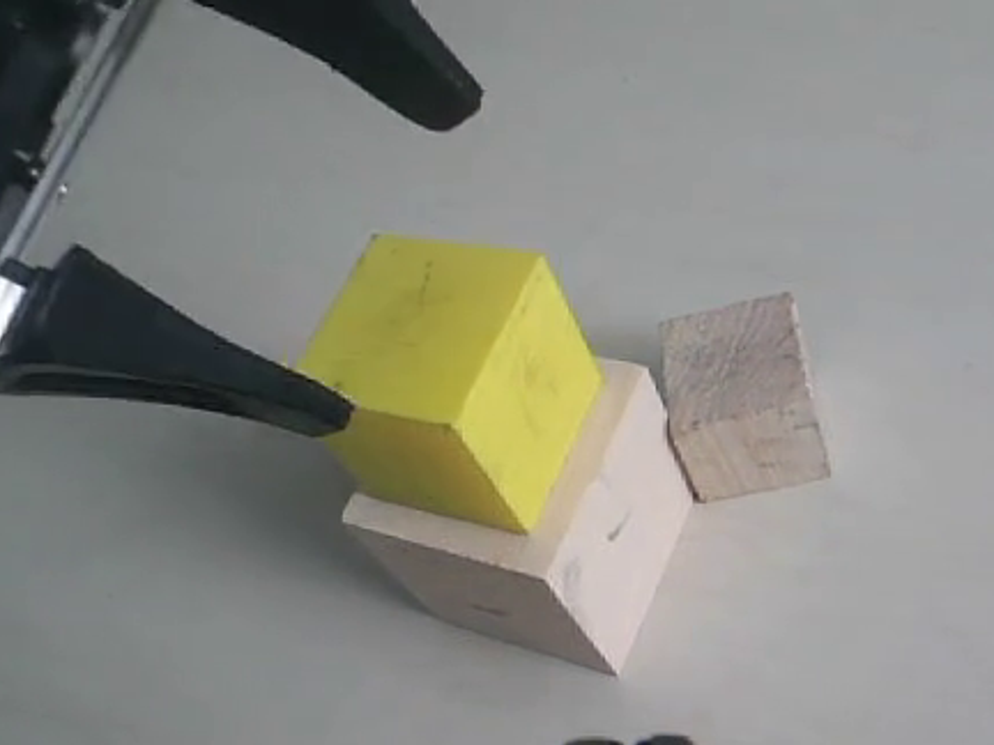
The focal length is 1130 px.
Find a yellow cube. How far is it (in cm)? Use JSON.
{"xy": [452, 346], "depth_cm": 31.2}
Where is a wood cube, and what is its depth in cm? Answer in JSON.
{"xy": [564, 592], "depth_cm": 35.0}
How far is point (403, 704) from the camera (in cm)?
42.5
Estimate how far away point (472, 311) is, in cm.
31.6
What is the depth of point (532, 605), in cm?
36.8
